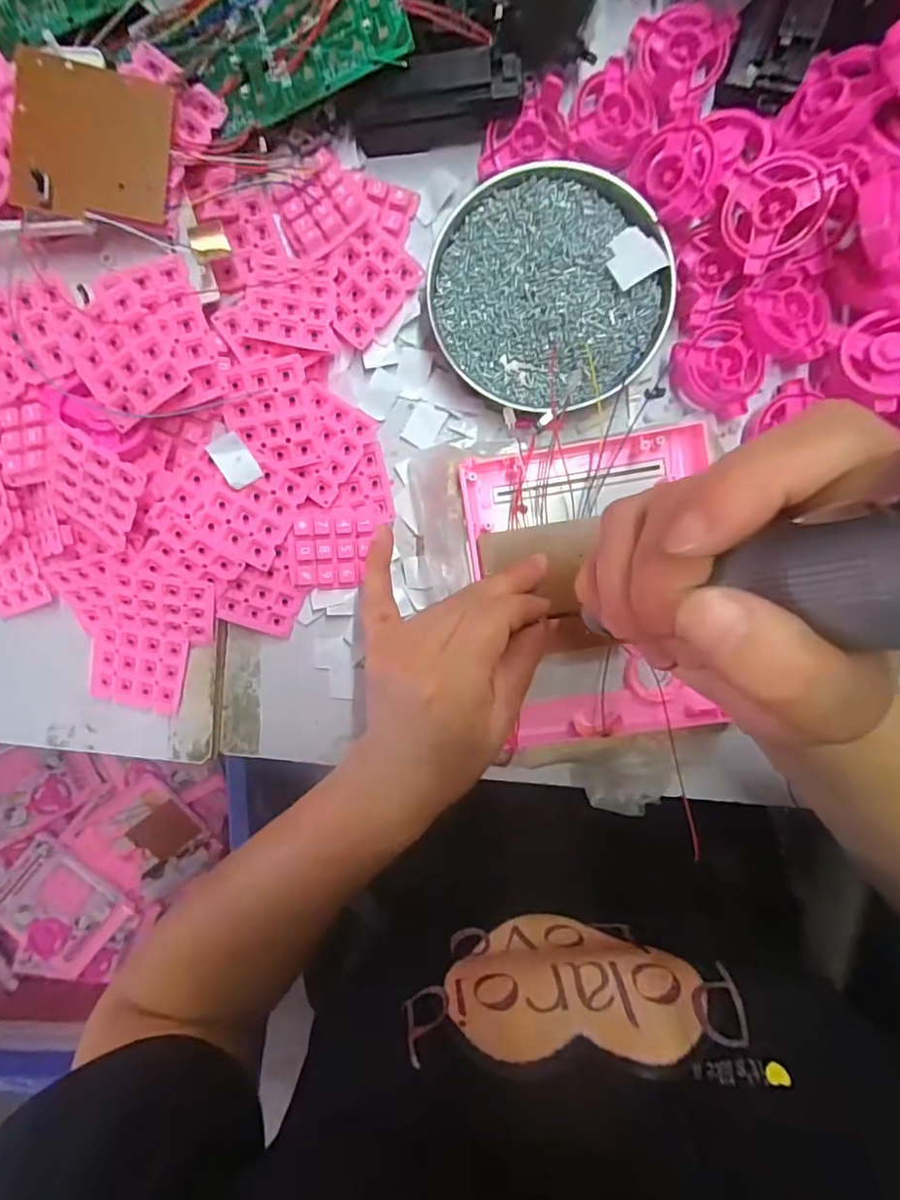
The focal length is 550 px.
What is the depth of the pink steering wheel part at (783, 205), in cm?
29.1
